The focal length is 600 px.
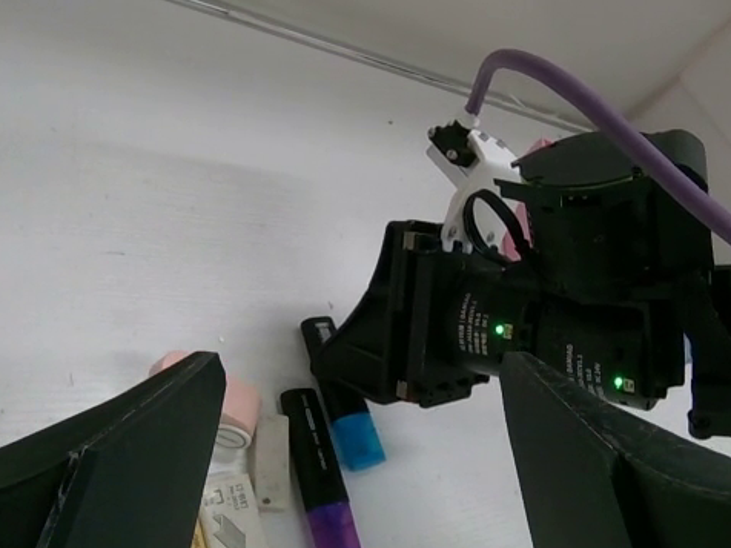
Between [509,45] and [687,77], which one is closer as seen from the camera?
[509,45]

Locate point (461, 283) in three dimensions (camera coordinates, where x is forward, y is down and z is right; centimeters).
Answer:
(30.2, 0.5, 4.9)

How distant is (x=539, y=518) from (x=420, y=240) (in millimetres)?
195

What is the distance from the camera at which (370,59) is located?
25.97 inches

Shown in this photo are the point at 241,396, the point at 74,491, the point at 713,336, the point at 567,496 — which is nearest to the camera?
the point at 74,491

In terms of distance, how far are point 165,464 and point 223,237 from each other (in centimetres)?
31.6

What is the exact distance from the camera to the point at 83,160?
39.1cm

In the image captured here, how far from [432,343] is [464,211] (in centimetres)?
6.9

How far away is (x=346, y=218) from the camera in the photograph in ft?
1.611

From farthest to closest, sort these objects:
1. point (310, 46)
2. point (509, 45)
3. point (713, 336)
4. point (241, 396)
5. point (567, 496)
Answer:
point (509, 45) → point (310, 46) → point (241, 396) → point (713, 336) → point (567, 496)

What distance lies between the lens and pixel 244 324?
383 mm

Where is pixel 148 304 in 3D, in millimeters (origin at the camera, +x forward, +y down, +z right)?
(356, 18, -127)

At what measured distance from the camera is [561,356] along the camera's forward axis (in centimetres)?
26.1

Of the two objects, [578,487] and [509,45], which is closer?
[578,487]

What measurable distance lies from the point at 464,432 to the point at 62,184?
31.2 cm

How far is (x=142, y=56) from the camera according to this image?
1.557 feet

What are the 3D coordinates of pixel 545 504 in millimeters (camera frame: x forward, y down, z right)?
(112, 44, 35)

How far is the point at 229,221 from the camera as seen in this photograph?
0.425m

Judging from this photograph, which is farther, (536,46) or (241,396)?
(536,46)

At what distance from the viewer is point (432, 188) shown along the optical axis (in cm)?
58.3

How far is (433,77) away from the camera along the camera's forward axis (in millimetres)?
720

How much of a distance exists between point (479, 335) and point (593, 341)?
0.056 meters

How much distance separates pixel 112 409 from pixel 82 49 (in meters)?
0.421
